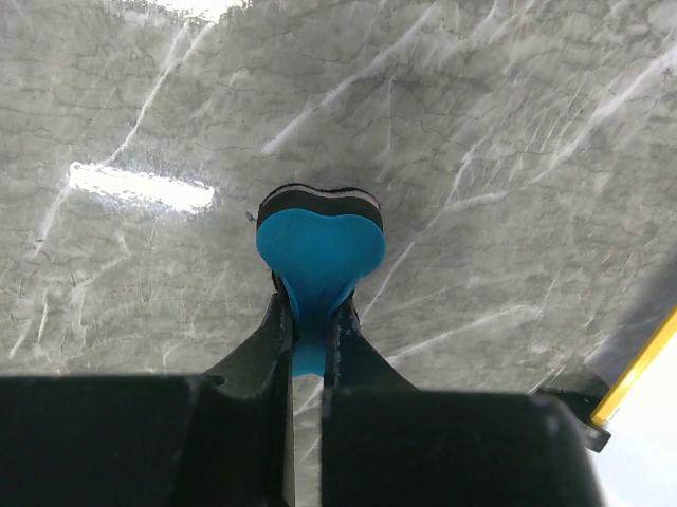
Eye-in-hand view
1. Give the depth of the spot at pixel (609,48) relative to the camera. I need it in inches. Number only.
7
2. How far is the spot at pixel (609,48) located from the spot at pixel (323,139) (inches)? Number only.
5
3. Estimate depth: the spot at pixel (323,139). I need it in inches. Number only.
7
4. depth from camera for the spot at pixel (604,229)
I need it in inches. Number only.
8
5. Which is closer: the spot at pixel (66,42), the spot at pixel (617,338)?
spot at pixel (66,42)
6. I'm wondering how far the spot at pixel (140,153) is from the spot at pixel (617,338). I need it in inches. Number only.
11
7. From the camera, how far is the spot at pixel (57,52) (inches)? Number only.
6
